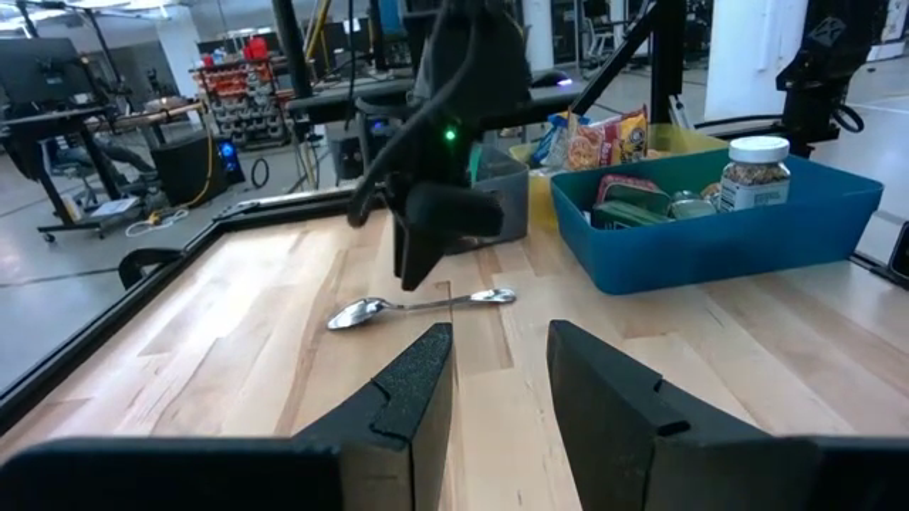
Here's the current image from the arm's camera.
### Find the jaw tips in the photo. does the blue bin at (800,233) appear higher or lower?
Higher.

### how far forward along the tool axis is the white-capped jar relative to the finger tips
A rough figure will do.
~305 mm.

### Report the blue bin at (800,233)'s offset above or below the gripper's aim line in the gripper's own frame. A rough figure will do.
Down: 57 mm.

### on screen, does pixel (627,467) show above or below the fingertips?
Below.

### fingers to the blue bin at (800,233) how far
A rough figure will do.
~406 mm.

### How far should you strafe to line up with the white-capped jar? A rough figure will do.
Right: 249 mm.

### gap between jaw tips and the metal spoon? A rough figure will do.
~351 mm.

